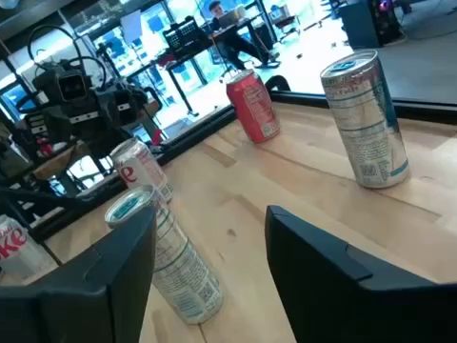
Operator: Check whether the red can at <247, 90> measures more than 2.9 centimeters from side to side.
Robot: yes
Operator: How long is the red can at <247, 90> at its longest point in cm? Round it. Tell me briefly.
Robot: Somewhere around 13 centimeters.
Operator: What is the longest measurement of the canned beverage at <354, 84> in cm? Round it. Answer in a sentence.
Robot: It's 14 centimeters long.
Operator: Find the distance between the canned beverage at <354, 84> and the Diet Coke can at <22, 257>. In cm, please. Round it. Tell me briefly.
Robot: Approximately 53 centimeters.
